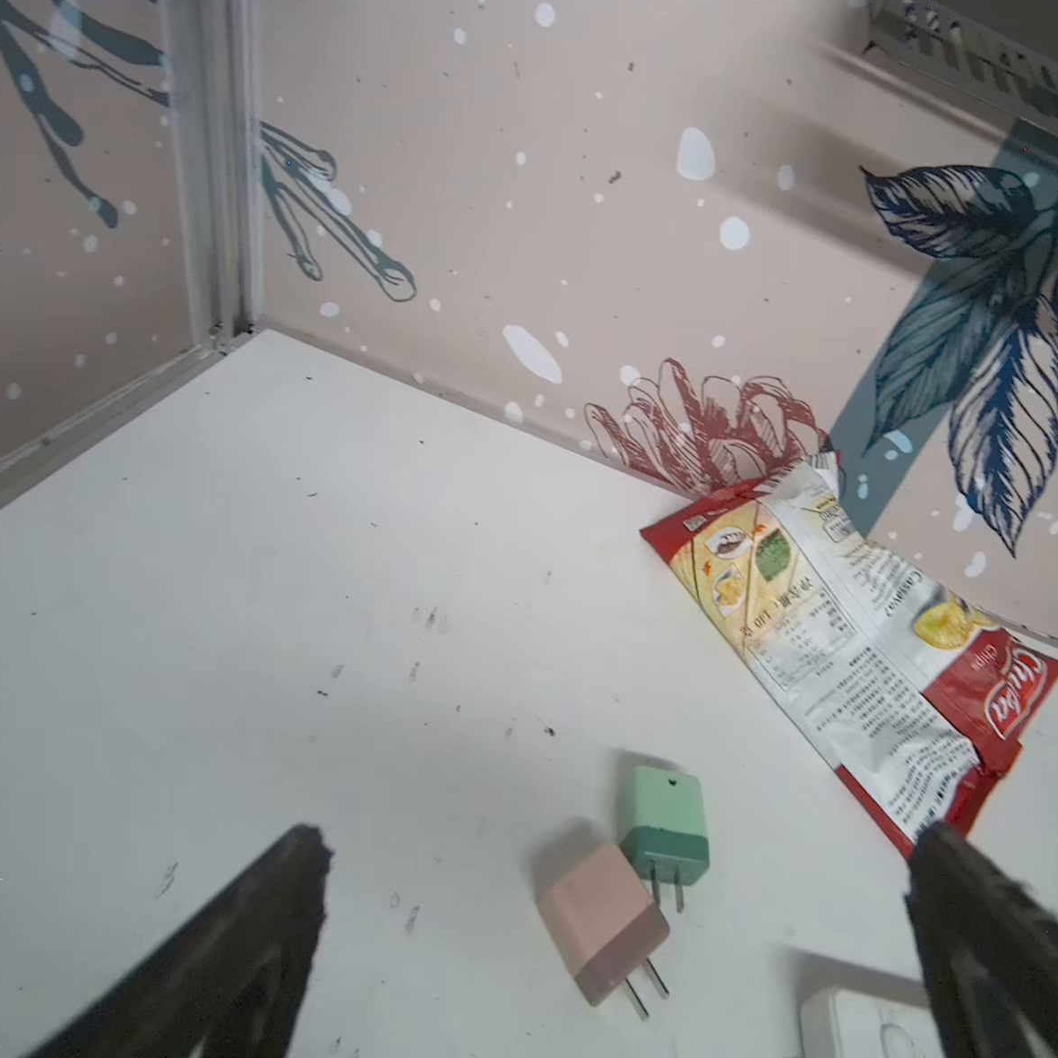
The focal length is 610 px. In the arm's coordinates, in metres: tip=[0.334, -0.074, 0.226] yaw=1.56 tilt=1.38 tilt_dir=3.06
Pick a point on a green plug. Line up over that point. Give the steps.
Green plug: pixel (662, 821)
Going straight down, the gripper lands: below the picture
Gap right in the picture ≈ 0.096 m
Gap up in the picture ≈ 0.104 m
Picture right, in the arm's axes = (cos(yaw), sin(yaw)) = (cos(1.56), sin(1.56)) = (0.011, 1.000)
Picture up, in the arm's axes = (-sin(yaw), cos(yaw)) = (-1.000, 0.011)
Move = gap right * picture right + gap up * picture up = 0.096 * (0.011, 1.000) + 0.104 * (-1.000, 0.011) = (-0.103, 0.097) m
Target = tip + move = (0.334, -0.074) + (-0.103, 0.097) = (0.231, 0.023) m
Distance to move = sqrt((-0.103)^2 + 0.097^2) = 0.141 m
Lined up to begin with (within 0.02 m)? 0.141 >= 0.02, so no
